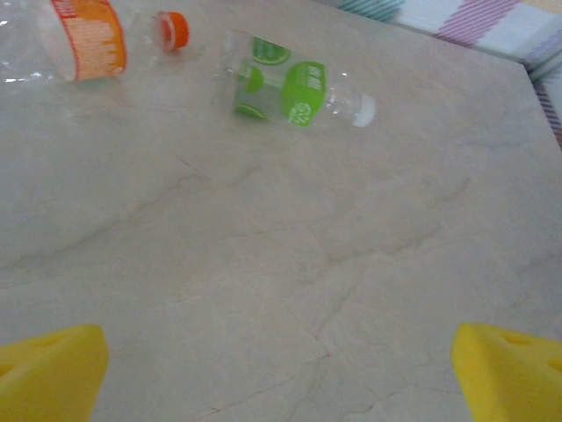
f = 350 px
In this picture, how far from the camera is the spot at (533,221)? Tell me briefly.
451 mm or so.
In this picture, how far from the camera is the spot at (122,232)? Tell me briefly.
256 mm or so.
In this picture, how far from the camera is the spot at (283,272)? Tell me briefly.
292 mm or so.
